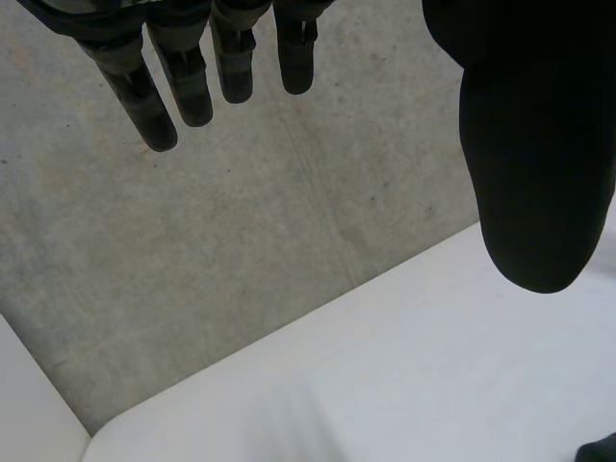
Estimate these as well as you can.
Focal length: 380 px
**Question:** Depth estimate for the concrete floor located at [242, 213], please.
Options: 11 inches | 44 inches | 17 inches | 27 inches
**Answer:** 27 inches

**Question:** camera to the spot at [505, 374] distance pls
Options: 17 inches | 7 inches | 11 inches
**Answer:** 17 inches

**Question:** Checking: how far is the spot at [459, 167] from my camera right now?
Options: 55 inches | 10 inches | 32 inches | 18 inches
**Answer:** 32 inches

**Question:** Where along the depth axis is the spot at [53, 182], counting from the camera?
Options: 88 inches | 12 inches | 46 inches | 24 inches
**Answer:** 24 inches

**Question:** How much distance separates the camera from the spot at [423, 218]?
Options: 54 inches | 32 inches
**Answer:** 32 inches

